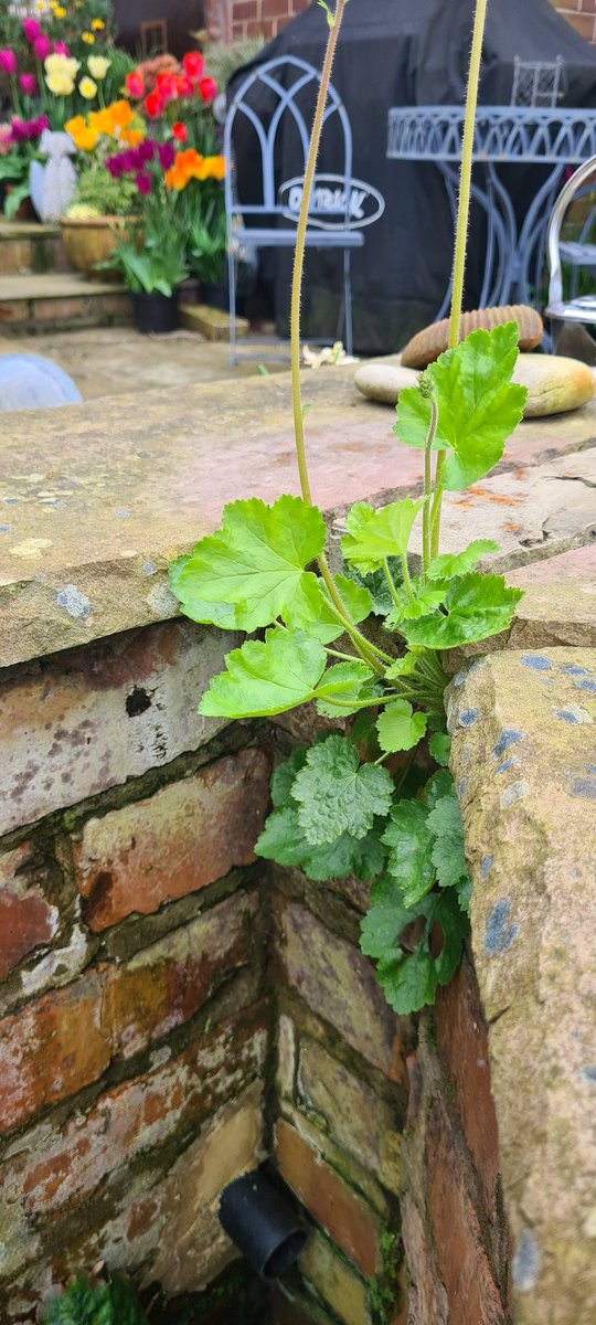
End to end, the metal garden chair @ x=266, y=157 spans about ninety centimetres.
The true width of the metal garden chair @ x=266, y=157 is thirty-seven centimetres.
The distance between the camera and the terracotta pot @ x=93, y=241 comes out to four hundred sixty-nine centimetres.
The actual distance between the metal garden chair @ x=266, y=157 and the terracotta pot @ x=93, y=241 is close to ninety-eight centimetres.
